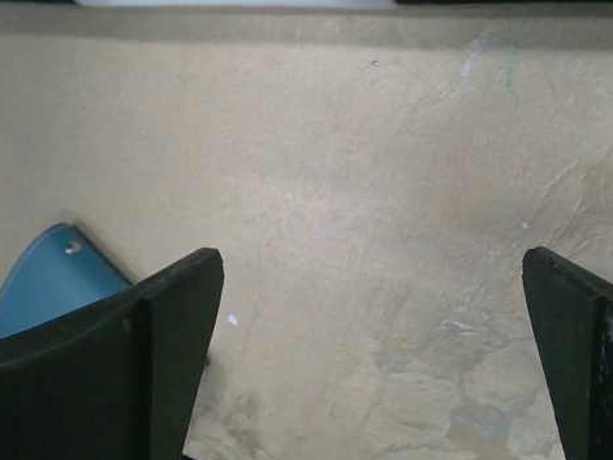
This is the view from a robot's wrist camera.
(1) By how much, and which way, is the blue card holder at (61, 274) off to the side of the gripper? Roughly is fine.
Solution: 15 cm to the left
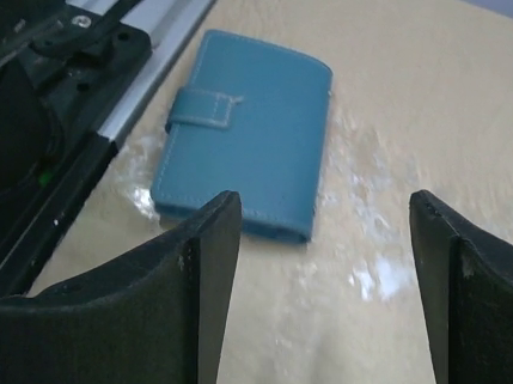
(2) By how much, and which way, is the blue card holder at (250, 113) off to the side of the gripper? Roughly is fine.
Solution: 4 cm to the left
